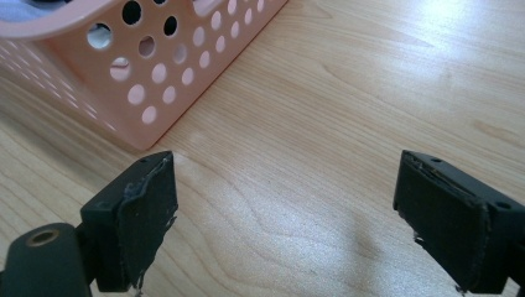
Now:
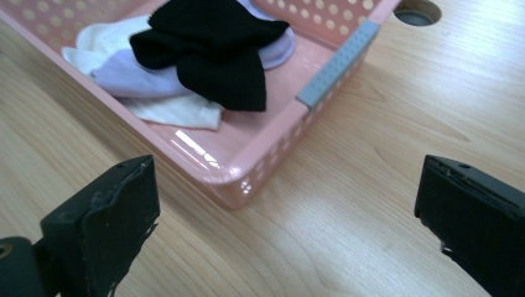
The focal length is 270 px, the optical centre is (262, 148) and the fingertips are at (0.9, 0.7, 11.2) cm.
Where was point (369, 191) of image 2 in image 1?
[319, 110]
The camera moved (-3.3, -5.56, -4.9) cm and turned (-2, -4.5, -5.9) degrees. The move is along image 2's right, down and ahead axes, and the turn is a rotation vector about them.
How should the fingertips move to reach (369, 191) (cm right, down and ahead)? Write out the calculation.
Same point in image 1: (319, 110)
Lens distortion: small
With the camera's turn undone = (319, 110) rotated by (2, 4.5, 5.9) degrees = (346, 107)
Shift in y = 107 − 191 = -84 px
Pixels from centre = 107 − 148 = -41 px
Depth = (focal length × move down − pixels from centre × move ahead) ÷ shift = (270 × (-5.56) − (-41) × (-4.9)) ÷ (-84) = (-1501.2 − 200.9) ÷ (-84) = -1702.1 ÷ (-84) = 20.3 cm
Right of the camera = (x − centre x) × depth ÷ focal length = (369 − 262) × 20.3 ÷ 270 = 8.0 cm
Down from the camera = (y − centre y) × depth ÷ focal length = (191 − 148) × 20.3 ÷ 270 = 3.2 cm
From the fingertips = (right, down, depth) − fingertips = (8.0, 3.2, 20.3) − (0.9, 0.7, 11.2) = (7.1, 2.5, 9.1) cm
Between the fingers? no
